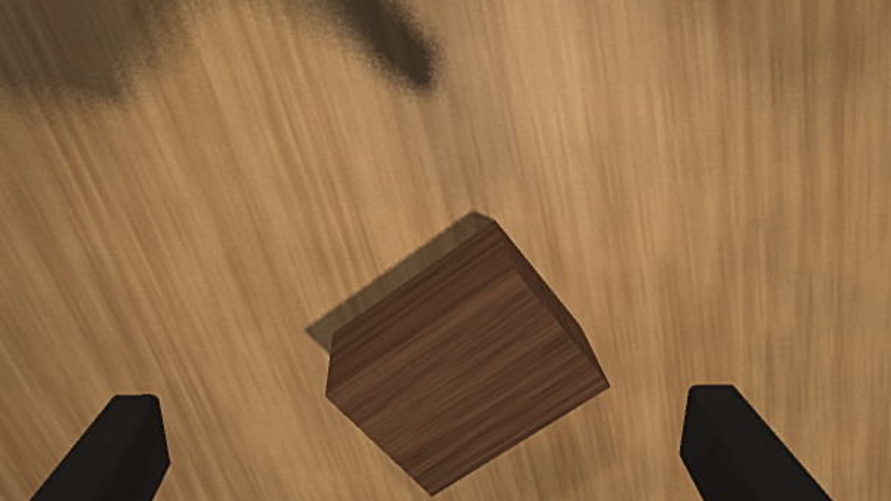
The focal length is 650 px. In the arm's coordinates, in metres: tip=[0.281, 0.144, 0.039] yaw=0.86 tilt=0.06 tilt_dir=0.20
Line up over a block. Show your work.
Block: pixel (462, 362)
Spot straight below the gripper: (400, 144)
Gap right in the image ≈ 0.018 m
Gap up in the image ≈ -0.065 m
Image right, in the arm's axes = (cos(yaw), sin(yaw)) = (cos(0.86), sin(0.86)) = (0.652, 0.758)
Image up, in the arm's axes = (-sin(yaw), cos(yaw)) = (-0.758, 0.652)
Move = gap right × image right + gap up × image up = 0.018 × (0.652, 0.758) + (-0.065) × (-0.758, 0.652) = (0.061, -0.029) m
Target = tip + move = (0.281, 0.144) + (0.061, -0.029) = (0.342, 0.115) m
Distance to move = √(0.061² + (-0.029)²) = 0.068 m
Lined up before the move (within 0.02 m)? 0.068 ≥ 0.02, so no
